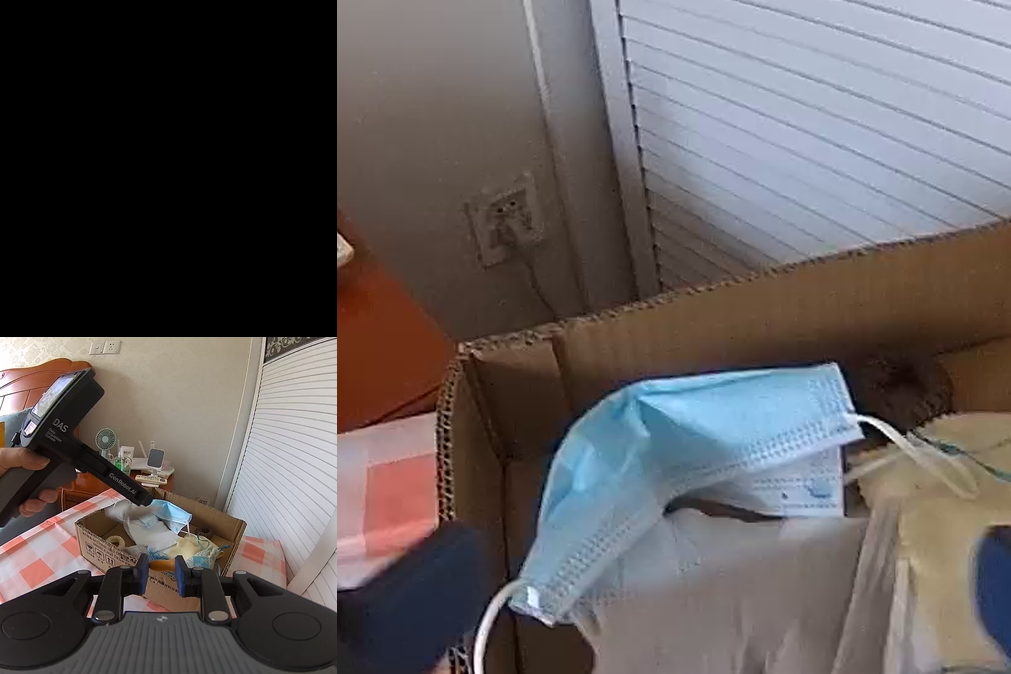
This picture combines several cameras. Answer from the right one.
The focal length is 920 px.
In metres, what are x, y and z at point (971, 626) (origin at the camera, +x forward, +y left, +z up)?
(0.271, -0.093, -0.092)

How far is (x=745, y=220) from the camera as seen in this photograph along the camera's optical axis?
2.865 feet

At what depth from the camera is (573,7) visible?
2.956ft

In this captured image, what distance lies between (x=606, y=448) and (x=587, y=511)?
30 millimetres

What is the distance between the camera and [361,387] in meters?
0.533

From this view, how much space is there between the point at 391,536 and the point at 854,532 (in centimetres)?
18.8

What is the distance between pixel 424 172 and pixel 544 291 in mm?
228

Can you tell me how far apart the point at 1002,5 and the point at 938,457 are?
32.7 cm

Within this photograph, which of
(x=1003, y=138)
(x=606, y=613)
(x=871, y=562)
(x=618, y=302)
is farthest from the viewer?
(x=618, y=302)

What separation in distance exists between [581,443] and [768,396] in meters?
0.066

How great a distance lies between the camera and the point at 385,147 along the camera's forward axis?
87.9 cm

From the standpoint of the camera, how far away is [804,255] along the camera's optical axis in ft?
2.691

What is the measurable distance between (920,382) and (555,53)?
2.252 feet

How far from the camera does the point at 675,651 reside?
26.4 centimetres

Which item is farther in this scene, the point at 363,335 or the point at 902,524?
the point at 363,335

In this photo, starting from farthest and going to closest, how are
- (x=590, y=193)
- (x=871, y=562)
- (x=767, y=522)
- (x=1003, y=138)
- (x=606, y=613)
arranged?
1. (x=590, y=193)
2. (x=1003, y=138)
3. (x=767, y=522)
4. (x=871, y=562)
5. (x=606, y=613)

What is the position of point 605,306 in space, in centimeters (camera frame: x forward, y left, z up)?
(113.3, 8.6, 3.7)

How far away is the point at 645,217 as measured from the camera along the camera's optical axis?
102.9cm

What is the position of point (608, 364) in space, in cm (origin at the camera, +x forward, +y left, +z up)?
(35.3, 2.5, -1.1)

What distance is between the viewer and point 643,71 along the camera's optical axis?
0.889 metres

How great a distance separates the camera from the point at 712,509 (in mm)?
327

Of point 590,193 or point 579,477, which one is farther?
point 590,193

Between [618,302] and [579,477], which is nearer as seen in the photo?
[579,477]
